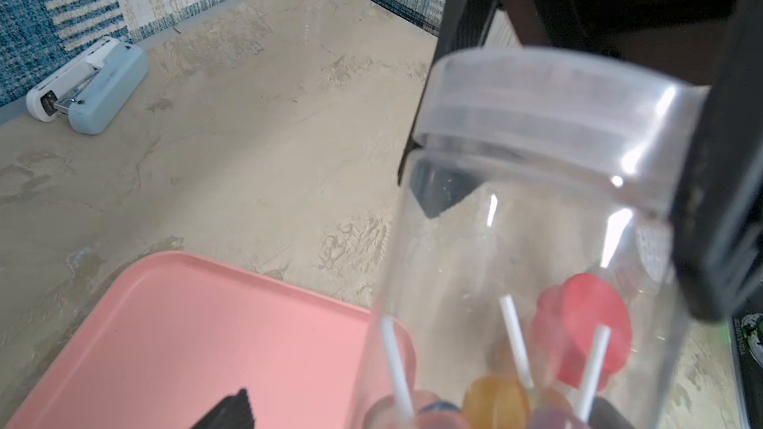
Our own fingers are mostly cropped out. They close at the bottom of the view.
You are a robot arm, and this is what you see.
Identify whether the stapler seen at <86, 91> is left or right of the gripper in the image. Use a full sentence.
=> Aligning the TCP with the stapler seen at <86, 91> requires a shift to the left.
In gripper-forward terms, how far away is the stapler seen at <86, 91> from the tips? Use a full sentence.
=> The axial distance from the jaws to the stapler seen at <86, 91> is 27.5cm.
